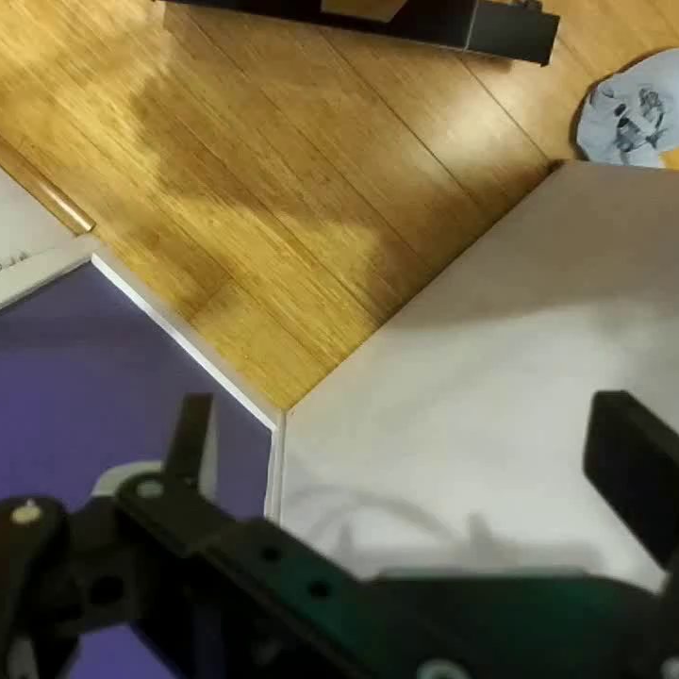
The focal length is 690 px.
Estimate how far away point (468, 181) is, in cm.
95.9
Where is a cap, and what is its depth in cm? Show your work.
Location: (653, 108)
Edges: (621, 69), (668, 151)
Span in pixels = sqrt((668 - 621)^2 + (151 - 69)^2) = 95 px
True span ≈ 12.0 cm
Distance = focal length * true span / span in pixels = 690 * 12.0 / 95 = 87.2 cm
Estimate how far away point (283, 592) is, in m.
0.084
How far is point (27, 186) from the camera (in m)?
0.997
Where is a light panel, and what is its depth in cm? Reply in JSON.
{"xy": [512, 397], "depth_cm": 64.5}
